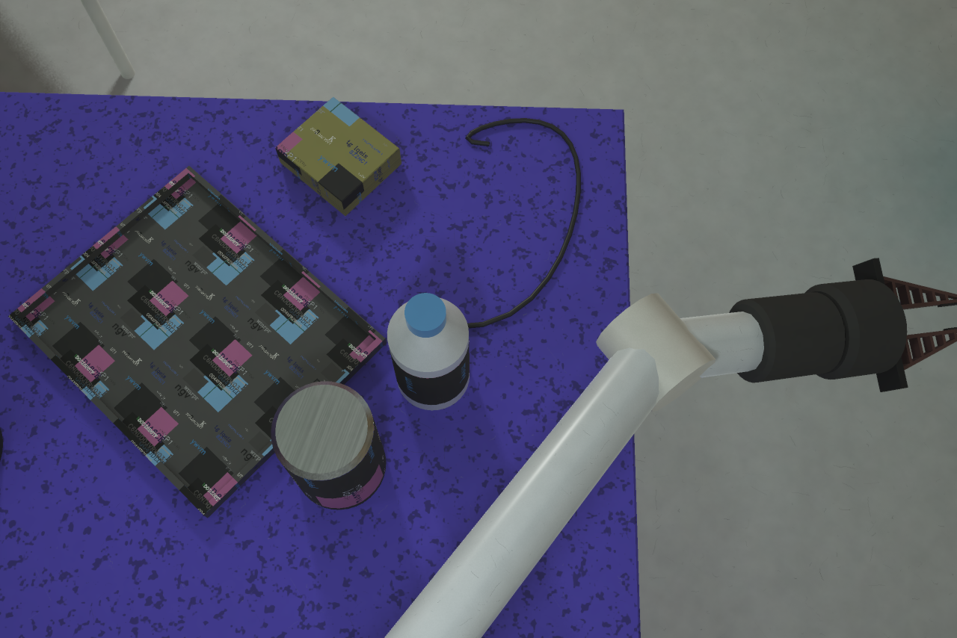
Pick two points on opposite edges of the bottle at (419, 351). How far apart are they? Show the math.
Physical span ≈ 5.9 cm
Opposite edges: (390, 351), (469, 351)
Span in pixels = 469 - 390 = 79 px
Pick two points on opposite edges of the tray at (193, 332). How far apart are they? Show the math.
Physical span ≈ 20.5 cm
Opposite edges: (107, 417), (281, 247)
Span in pixels = √((281 - 107)² + (417 - 247)²) = 243 px
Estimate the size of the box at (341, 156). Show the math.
Physical span ≈ 9.1 cm
Opposite edges: (301, 124), (377, 186)
Span in pixels = √((377 - 301)² + (186 - 124)²) = 98 px
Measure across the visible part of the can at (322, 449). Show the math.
Physical span ≈ 7.0 cm
Opposite edges: (285, 468), (374, 423)
Span in pixels = √((374 - 285)² + (468 - 423)²) = 100 px
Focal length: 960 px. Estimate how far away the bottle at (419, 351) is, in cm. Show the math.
Distance from the camera = focal length · physical span / span in pixels = 960 · 5.9 / 79 = 71.7 cm
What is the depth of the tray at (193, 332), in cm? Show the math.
Distance from the camera = focal length · physical span / span in pixels = 960 · 20.5 / 243 = 81.0 cm
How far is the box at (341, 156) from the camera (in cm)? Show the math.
Distance from the camera = focal length · physical span / span in pixels = 960 · 9.1 / 98 = 89.1 cm
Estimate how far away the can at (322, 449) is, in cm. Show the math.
Distance from the camera = focal length · physical span / span in pixels = 960 · 7.0 / 100 = 67.2 cm
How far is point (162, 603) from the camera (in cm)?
74.5
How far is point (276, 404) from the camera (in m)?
0.804
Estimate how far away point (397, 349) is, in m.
0.718
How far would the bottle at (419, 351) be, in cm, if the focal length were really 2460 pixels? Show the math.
Distance from the camera = focal length · physical span / span in pixels = 2460 · 5.9 / 79 = 183.7 cm
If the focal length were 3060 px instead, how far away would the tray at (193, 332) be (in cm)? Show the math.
Distance from the camera = focal length · physical span / span in pixels = 3060 · 20.5 / 243 = 258.1 cm
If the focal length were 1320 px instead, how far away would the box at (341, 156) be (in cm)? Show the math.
Distance from the camera = focal length · physical span / span in pixels = 1320 · 9.1 / 98 = 122.6 cm
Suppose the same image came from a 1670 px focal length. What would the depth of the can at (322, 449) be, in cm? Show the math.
Distance from the camera = focal length · physical span / span in pixels = 1670 · 7.0 / 100 = 116.9 cm
